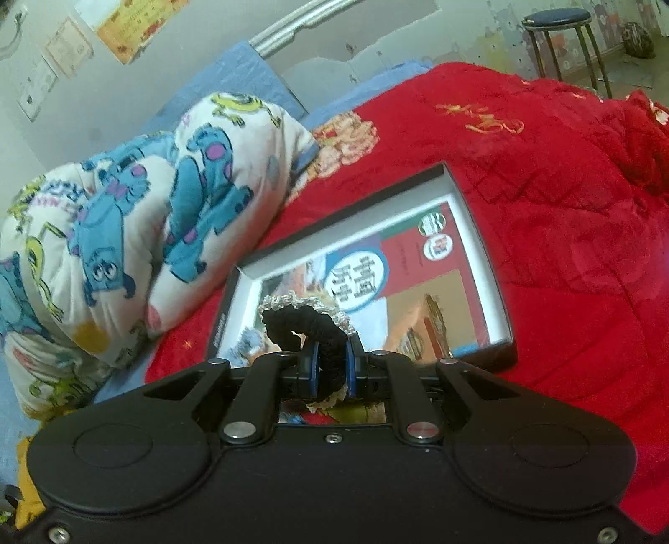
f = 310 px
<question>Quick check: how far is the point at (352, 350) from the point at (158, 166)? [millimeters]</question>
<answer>591 millimeters.</answer>
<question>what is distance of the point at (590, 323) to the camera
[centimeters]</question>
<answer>15 centimeters.</answer>
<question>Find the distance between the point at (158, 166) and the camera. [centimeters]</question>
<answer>53 centimeters.</answer>
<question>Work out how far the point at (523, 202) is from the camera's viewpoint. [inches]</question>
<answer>10 inches.</answer>
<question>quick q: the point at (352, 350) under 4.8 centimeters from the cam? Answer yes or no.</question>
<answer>No.</answer>
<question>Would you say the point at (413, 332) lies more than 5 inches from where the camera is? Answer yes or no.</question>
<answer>Yes.</answer>
